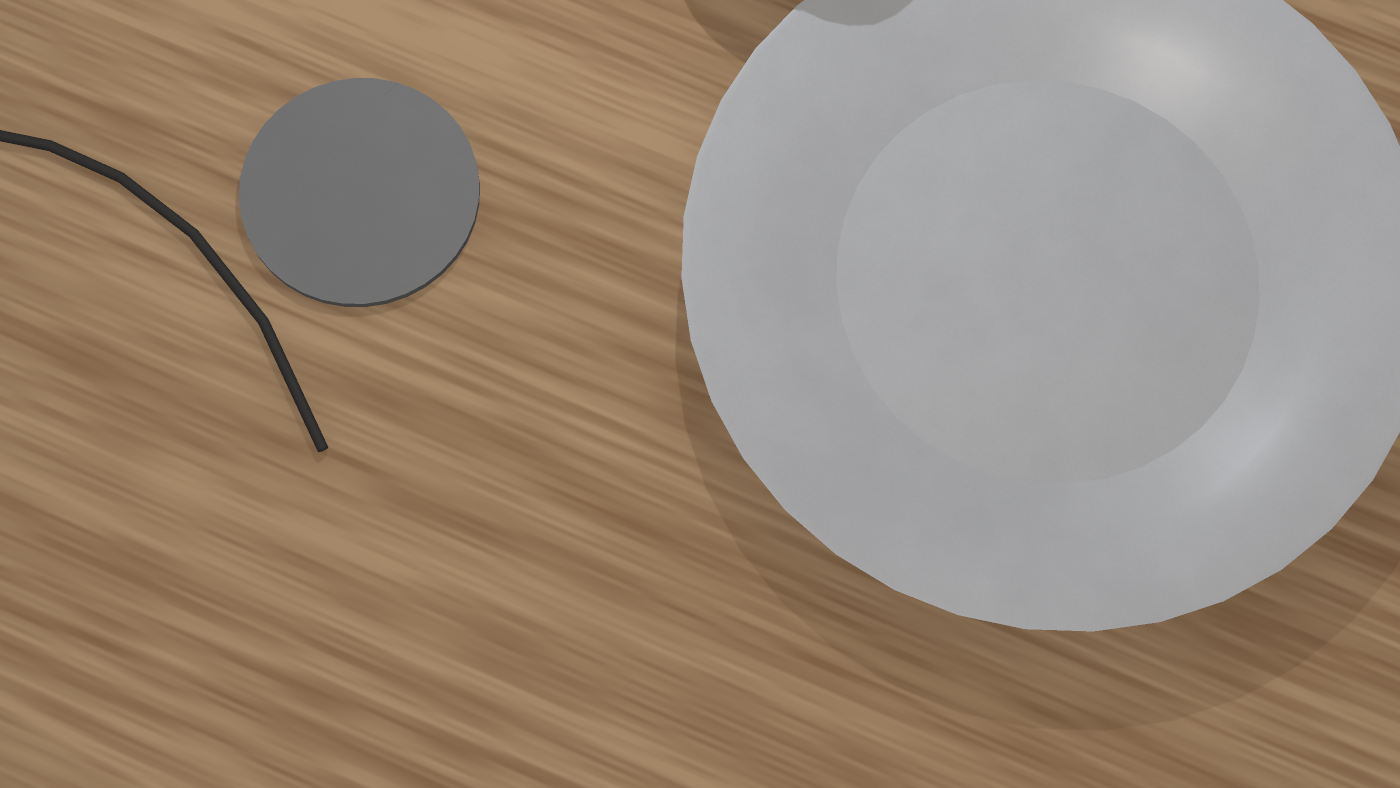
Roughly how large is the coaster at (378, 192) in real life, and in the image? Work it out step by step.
Actual size ≈ 8.8 cm
Edges: (239, 192), (479, 192)
Apparent size = 479 − 239 = 240 px
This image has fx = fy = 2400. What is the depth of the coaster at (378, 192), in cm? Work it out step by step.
Distance = focal length × actual size ÷ apparent size = 2400 × 8.8 ÷ 240 = 88.0 cm
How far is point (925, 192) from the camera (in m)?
0.88
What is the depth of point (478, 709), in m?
0.83
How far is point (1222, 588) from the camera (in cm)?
82.3
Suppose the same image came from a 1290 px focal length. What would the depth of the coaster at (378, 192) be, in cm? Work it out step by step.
Distance = focal length × actual size ÷ apparent size = 1290 × 8.8 ÷ 240 = 47.3 cm
